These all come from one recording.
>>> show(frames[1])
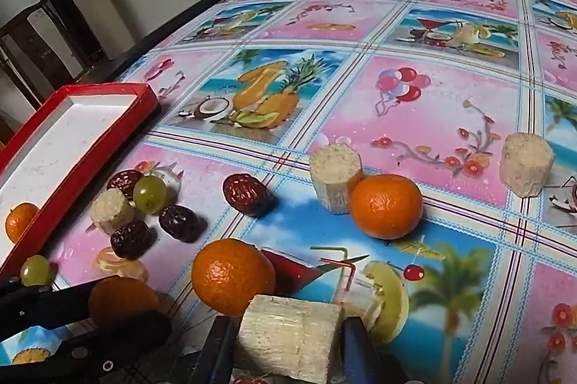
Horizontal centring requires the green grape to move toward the right.
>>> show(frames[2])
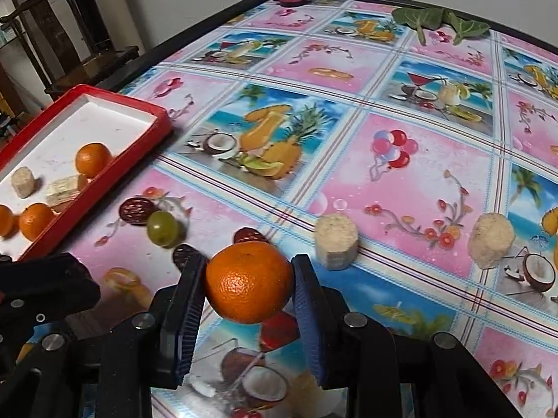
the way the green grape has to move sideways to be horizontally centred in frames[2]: right.
